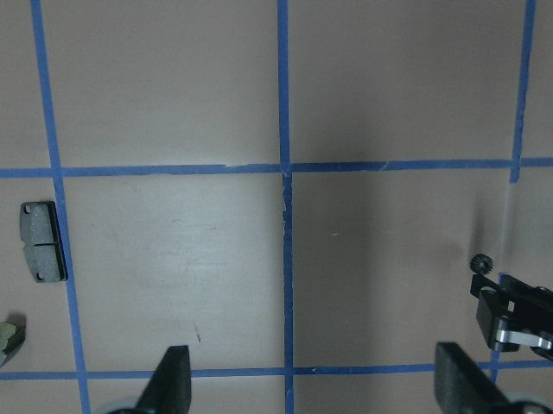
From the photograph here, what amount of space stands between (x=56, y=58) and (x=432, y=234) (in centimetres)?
42.8

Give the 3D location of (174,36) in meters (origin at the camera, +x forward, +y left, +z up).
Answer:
(0.392, 0.102, 0.169)

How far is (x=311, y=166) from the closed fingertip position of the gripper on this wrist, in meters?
0.28

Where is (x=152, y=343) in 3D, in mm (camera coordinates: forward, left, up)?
(460, 145, -155)

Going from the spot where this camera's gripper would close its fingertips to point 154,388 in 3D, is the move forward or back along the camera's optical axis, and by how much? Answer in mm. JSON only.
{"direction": "back", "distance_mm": 45}

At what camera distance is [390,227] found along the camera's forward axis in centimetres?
43.5

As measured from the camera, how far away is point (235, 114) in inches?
16.08

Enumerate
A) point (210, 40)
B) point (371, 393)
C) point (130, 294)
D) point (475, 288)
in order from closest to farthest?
point (210, 40) → point (475, 288) → point (130, 294) → point (371, 393)

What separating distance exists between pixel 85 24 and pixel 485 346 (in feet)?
1.82

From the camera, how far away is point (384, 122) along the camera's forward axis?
1.352 feet

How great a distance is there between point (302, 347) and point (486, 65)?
1.179 ft

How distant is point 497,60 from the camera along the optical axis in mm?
401

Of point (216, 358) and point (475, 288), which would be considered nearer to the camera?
point (475, 288)

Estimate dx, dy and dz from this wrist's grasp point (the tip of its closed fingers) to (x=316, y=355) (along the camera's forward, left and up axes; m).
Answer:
(0.306, -0.032, -0.114)

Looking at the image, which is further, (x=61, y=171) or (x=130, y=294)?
(x=130, y=294)

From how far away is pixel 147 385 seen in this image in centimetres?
11.8

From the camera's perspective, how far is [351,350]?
0.47 meters

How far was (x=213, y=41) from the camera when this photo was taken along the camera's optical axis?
15.51 inches

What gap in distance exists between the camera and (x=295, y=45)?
39.6cm

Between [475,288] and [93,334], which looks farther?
[93,334]

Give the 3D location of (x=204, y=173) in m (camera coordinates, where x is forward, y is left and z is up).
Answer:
(0.421, 0.078, 0.037)

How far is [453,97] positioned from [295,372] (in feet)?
1.15

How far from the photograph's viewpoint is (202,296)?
44.9 centimetres

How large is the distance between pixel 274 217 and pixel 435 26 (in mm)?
251

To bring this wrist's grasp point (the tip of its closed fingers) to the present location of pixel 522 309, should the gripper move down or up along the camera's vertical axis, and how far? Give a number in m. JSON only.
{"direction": "down", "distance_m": 0.023}

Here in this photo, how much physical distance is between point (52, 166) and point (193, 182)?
0.15 metres

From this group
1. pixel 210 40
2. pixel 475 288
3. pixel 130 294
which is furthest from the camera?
pixel 130 294
